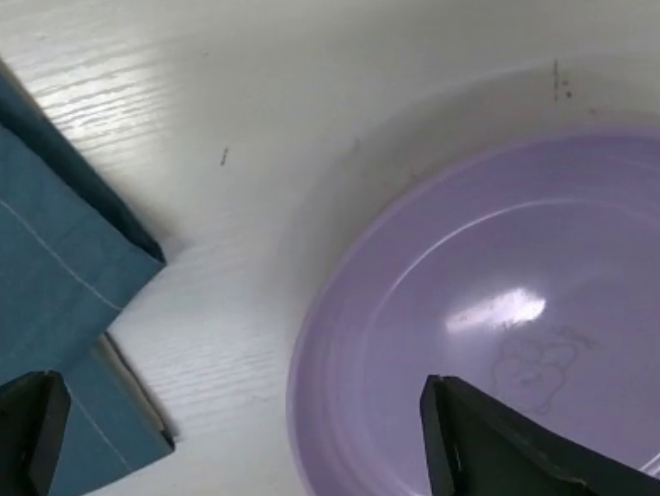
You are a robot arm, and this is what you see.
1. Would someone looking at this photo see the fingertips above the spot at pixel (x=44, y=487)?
Yes
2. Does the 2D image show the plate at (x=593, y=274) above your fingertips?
Yes
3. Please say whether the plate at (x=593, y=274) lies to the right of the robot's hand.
Yes
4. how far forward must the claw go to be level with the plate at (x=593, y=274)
About 86 mm
